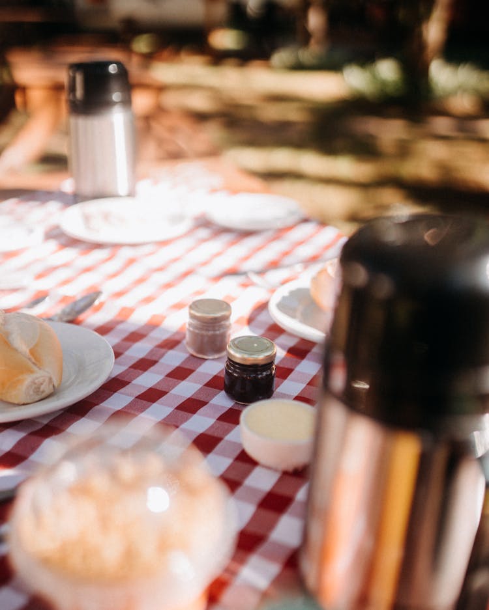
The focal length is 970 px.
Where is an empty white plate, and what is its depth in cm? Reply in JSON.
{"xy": [123, 221], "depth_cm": 137.8}
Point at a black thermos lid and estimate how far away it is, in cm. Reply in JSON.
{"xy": [98, 86], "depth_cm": 139.5}
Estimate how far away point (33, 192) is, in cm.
158.0
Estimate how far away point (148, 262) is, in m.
1.316
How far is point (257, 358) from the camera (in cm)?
97.3
